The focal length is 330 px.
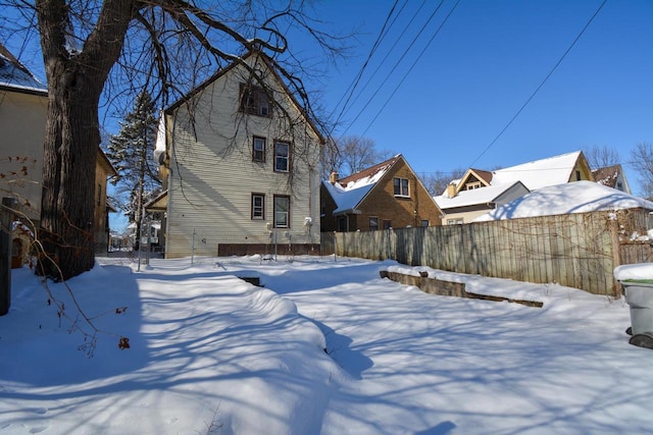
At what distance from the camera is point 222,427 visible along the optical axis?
75.2 inches

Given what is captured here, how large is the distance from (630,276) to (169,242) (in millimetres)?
14774

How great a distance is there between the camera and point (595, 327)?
458 cm

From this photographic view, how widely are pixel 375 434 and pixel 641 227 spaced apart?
6.45 meters

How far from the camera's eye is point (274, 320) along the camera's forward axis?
3857mm

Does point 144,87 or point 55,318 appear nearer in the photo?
point 55,318

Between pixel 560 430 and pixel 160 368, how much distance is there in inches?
118

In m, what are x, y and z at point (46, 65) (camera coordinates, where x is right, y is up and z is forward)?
(-4.45, 2.42, 5.23)

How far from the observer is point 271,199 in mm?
16609

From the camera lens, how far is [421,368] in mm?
3406

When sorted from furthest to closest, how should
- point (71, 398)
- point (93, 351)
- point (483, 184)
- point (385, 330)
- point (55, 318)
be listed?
point (483, 184)
point (385, 330)
point (55, 318)
point (93, 351)
point (71, 398)

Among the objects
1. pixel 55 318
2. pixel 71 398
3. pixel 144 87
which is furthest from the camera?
pixel 144 87

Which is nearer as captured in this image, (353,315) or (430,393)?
(430,393)

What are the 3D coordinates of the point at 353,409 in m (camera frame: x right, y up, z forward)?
(0.21, -1.48, 2.54)

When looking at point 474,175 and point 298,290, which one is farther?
point 474,175

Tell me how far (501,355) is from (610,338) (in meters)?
1.59

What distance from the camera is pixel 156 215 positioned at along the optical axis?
3425cm

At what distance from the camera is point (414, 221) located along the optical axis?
23984 millimetres

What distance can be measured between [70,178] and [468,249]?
29.6ft

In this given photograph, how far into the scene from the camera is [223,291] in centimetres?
521

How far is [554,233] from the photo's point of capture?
6.95 metres

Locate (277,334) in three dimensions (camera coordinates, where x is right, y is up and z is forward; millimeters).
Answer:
(-501, -1187, 3326)

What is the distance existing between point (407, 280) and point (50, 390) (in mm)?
7577
